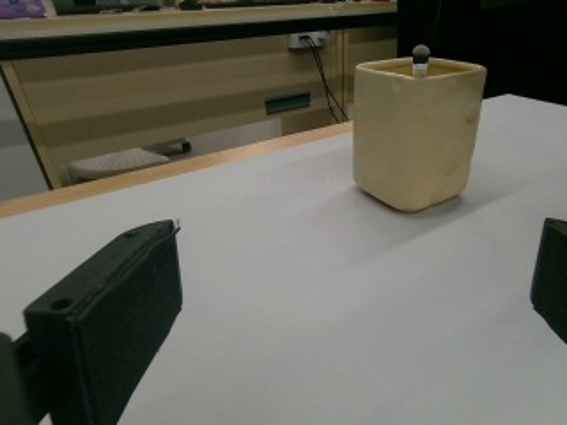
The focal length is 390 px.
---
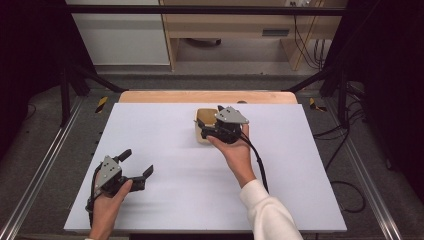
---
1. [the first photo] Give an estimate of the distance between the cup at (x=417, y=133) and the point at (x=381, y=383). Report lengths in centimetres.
17.5 cm.
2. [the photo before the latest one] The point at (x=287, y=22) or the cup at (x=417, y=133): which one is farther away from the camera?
The point at (x=287, y=22).
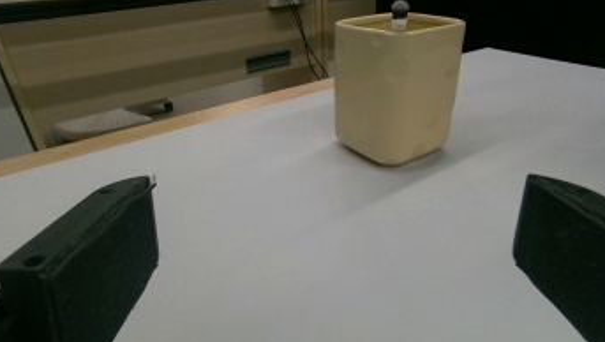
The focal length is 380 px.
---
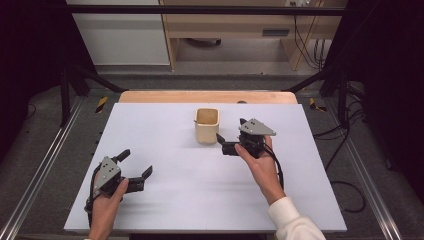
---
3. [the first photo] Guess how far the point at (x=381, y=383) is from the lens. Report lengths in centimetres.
18.0 cm.
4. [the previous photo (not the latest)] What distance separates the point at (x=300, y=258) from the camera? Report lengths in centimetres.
23.4 cm.
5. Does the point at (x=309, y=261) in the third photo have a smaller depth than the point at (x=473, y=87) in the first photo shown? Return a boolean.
True
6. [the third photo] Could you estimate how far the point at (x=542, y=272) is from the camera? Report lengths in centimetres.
8.6 cm.
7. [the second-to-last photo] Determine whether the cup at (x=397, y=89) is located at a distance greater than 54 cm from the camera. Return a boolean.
False
